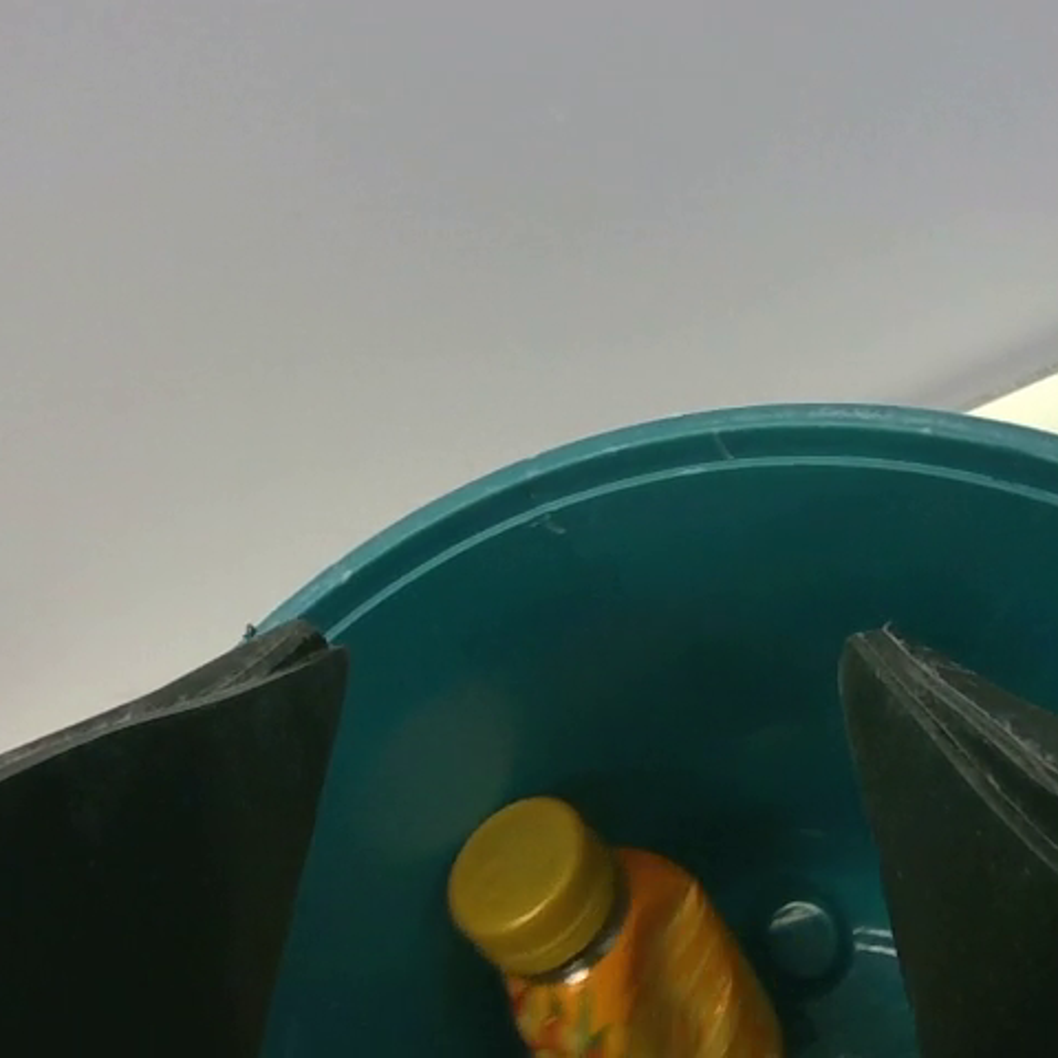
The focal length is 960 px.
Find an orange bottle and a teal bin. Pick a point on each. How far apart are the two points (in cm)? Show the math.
Orange bottle: pixel (591, 920), depth ≈ 22.4 cm
Teal bin: pixel (591, 622), depth ≈ 21.3 cm
Offset in the image plane ≈ 7.1 cm
Depth offset = 22.4 - 21.3 = 1.1 cm
Straight-line distance = sqrt(offset in the image plane^2 + depth offset^2) = sqrt(7.1^2 + 1.1^2) = 7.2 cm
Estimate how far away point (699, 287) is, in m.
0.39
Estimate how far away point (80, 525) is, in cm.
39.4
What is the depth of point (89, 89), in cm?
27.2
